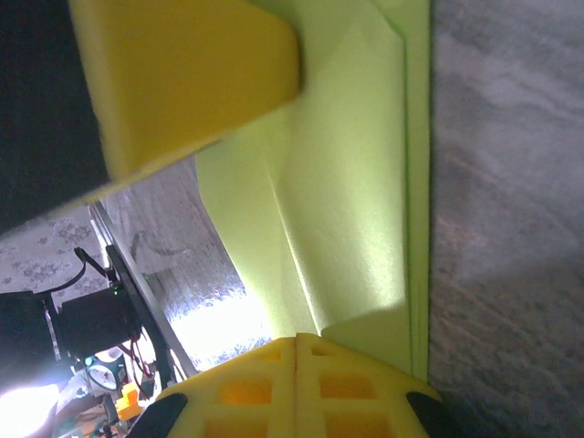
**Question:** Tell me the distance between the camera and the paper located at x=347, y=182. I need it in mm.
**Answer:** 68 mm

**Question:** What is the depth value of point x=271, y=278 (mm)?
**Answer:** 105 mm

**Question:** Estimate depth: point x=253, y=370. I need it in mm.
**Answer:** 73 mm

**Question:** Report the point-to-point distance between point x=271, y=278 and the paper located at x=347, y=182. I need it in mm.
**Answer:** 47 mm

**Question:** Answer this for the image: point x=23, y=281 closer to the camera than point x=274, y=329?
**Answer:** No

